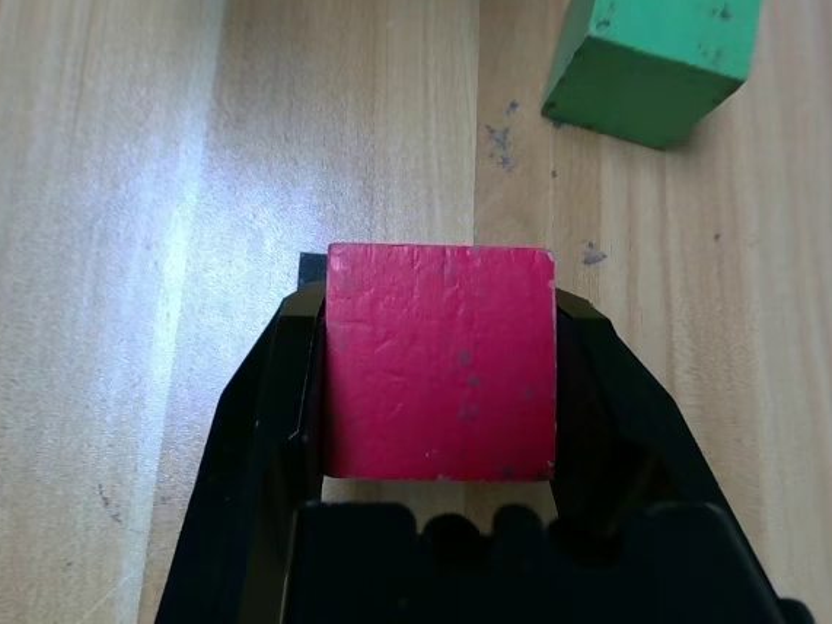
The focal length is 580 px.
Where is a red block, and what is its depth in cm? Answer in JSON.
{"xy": [439, 394], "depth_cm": 10.4}
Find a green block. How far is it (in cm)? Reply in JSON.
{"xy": [656, 44], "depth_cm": 14.6}
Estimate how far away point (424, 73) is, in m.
0.183
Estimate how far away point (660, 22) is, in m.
0.147
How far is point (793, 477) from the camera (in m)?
0.162
